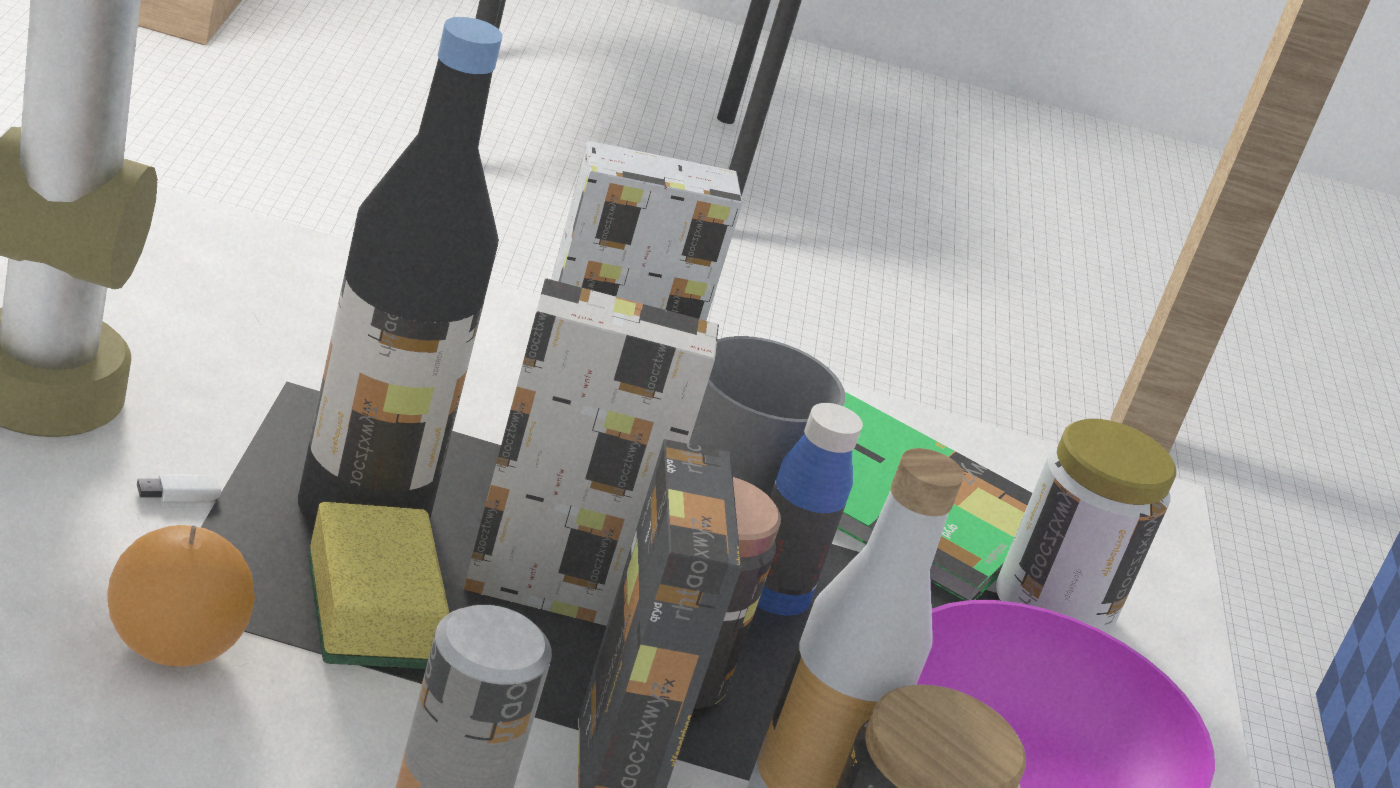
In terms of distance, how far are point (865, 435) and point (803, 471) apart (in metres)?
0.22

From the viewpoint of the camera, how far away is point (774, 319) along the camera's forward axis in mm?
2989

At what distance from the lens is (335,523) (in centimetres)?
121.6

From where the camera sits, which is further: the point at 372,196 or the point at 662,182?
the point at 662,182

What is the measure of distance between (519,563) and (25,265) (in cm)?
31.4

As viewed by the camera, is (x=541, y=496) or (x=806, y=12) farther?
(x=806, y=12)

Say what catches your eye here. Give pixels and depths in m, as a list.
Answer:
- bottle (810, 506): 1.279 m

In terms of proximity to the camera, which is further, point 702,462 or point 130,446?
point 130,446

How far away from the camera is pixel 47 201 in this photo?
47.81 inches

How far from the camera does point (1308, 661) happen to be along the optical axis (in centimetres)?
263.2

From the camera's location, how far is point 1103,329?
3219 mm

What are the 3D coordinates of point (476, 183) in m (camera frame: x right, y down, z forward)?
(-0.116, -0.109, 1.181)

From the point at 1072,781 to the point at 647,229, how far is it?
0.41 metres

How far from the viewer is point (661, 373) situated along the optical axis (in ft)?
3.87

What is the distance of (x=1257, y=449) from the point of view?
3.04 metres

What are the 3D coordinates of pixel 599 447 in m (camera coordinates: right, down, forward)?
(-0.053, 0.028, 1.206)

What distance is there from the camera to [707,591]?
3.392 ft

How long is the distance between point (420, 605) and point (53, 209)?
0.954ft
